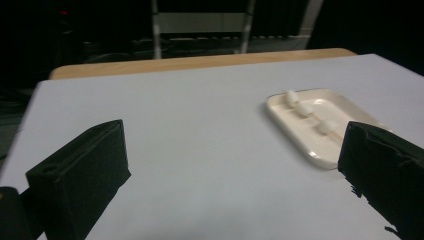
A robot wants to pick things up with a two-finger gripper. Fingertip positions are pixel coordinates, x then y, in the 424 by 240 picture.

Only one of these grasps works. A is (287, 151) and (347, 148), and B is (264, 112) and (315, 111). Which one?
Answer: B

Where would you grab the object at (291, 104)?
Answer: [[264, 113], [315, 111]]

